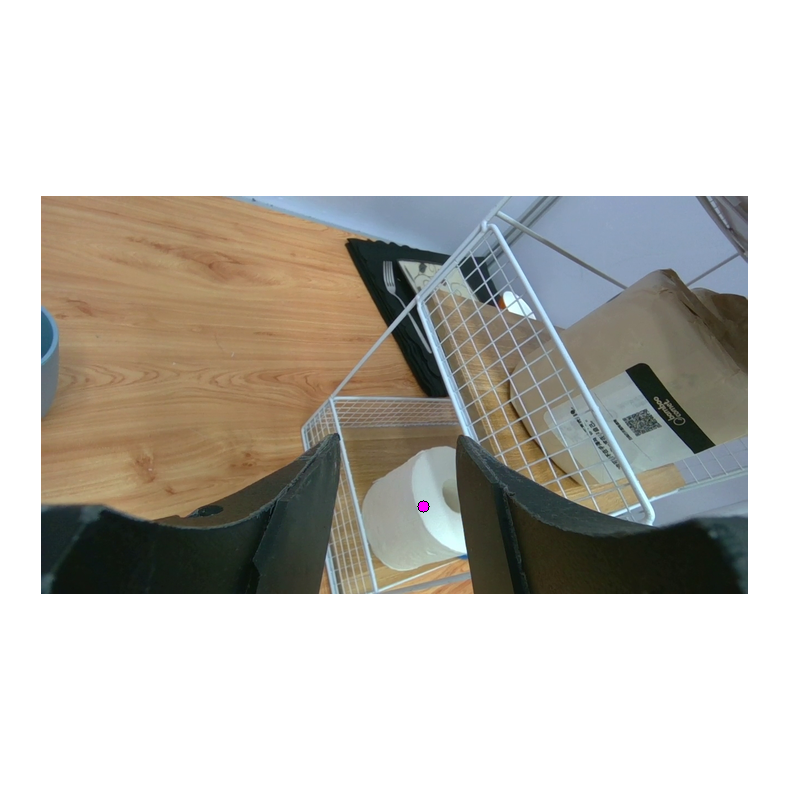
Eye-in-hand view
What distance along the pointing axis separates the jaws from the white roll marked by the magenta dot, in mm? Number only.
58

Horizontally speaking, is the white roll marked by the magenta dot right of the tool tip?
yes

